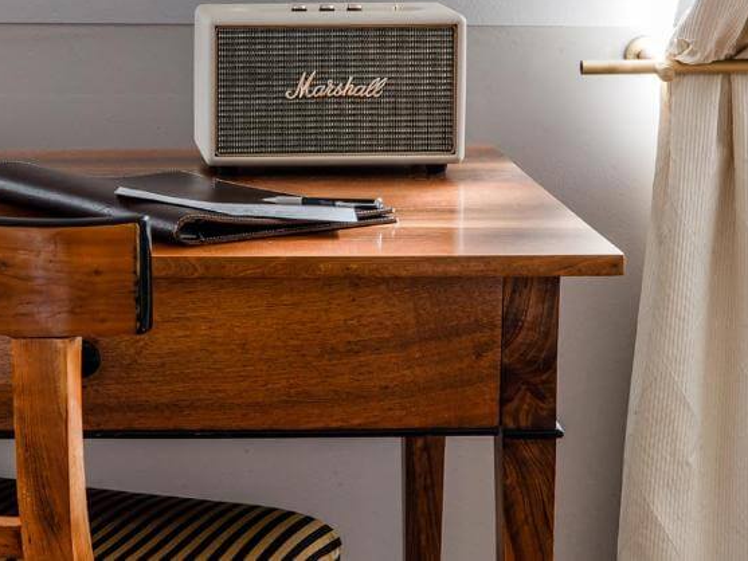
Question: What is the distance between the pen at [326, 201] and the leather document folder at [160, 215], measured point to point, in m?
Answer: The pen at [326, 201] and the leather document folder at [160, 215] are 0.17 meters apart.

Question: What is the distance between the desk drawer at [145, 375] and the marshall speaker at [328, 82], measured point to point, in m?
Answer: Taking depth into account, the desk drawer at [145, 375] and the marshall speaker at [328, 82] are 0.43 meters apart.

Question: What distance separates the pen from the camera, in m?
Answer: The pen has a depth from the camera of 1.84 meters.

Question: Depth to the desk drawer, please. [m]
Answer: As far as I can tell, the desk drawer is 1.76 meters from the camera.

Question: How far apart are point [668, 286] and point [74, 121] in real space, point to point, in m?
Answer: The distance from point [668, 286] to point [74, 121] is 0.67 meters.

